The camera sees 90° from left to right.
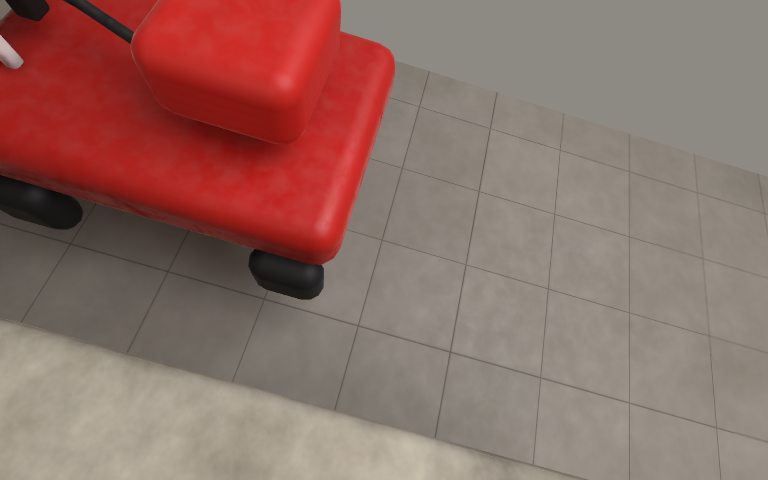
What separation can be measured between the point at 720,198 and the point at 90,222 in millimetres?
2338

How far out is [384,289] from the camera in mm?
1251

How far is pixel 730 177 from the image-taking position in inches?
64.93

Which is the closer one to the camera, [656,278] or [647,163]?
[656,278]

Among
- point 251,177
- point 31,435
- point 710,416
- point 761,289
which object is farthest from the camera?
point 761,289

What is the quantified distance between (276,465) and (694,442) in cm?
142.1

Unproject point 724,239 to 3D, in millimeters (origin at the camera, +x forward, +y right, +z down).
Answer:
(1523, 1343, -2)

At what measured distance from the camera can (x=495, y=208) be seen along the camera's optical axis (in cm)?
142.4

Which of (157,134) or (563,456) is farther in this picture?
(563,456)

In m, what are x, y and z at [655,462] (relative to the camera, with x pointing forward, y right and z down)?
(1.175, 0.826, 0.677)

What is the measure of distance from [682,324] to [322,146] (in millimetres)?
1385

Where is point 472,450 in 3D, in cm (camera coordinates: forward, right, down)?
(43.2, 9.9, 23.5)

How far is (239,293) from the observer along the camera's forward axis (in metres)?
1.181

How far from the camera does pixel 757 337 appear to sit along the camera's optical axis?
138.3 centimetres

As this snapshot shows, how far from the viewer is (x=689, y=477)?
3.848 ft

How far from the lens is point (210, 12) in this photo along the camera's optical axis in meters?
0.649

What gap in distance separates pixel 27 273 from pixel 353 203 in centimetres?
100.3

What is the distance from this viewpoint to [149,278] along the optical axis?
1160 millimetres

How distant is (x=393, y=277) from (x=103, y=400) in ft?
3.067

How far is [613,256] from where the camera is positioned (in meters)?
1.421

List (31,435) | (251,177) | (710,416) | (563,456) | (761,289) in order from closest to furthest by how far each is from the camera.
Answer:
(31,435), (251,177), (563,456), (710,416), (761,289)

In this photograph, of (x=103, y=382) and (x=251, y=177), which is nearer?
(x=103, y=382)

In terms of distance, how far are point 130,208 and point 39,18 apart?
16.79 inches
